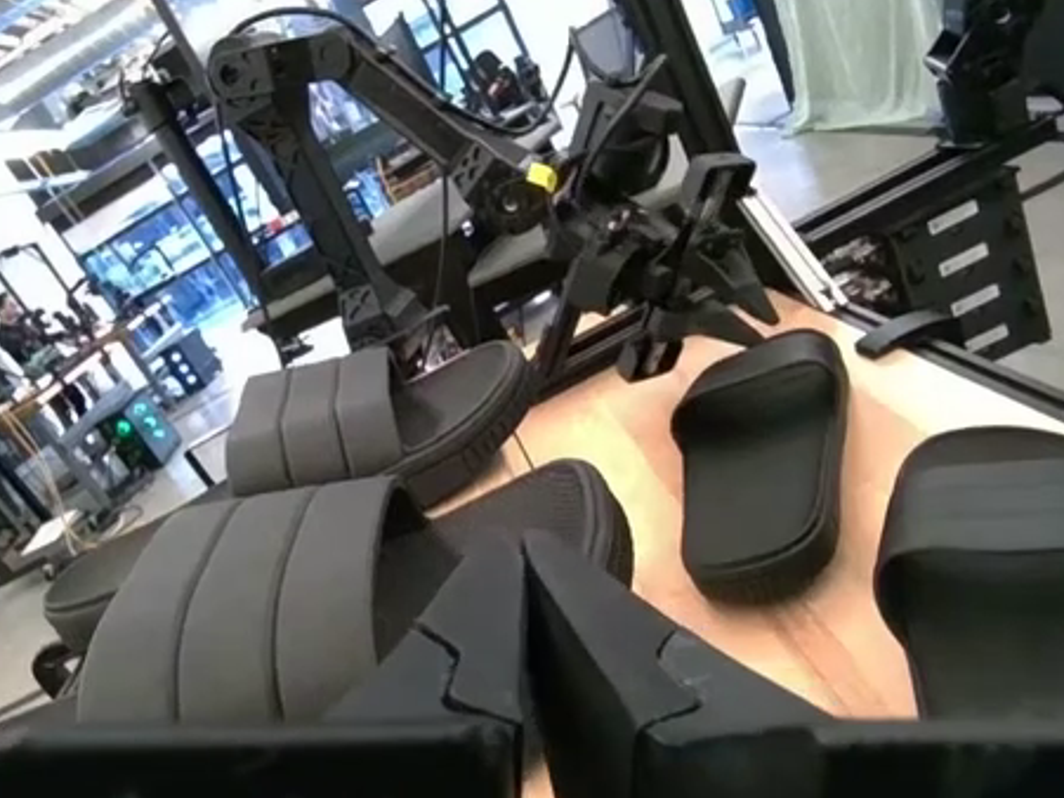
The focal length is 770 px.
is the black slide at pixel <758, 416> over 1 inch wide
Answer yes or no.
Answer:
Yes.
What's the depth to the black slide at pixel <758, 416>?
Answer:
About 47.3 centimeters.
